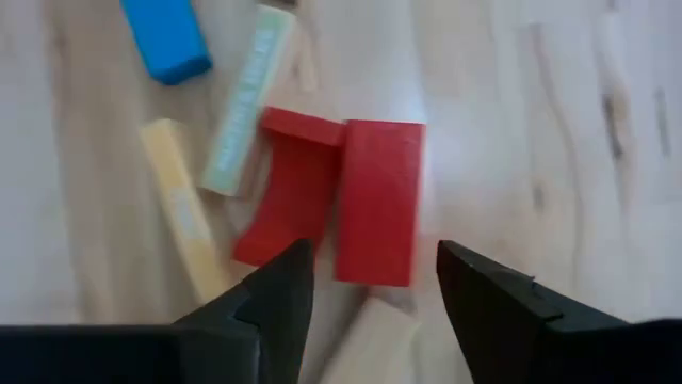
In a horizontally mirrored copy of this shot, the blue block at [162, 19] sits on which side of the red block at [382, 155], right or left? right
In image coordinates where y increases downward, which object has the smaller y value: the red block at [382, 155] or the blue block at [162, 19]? the blue block
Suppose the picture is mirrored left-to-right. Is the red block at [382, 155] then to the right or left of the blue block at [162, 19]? left
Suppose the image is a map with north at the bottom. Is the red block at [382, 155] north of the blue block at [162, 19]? yes
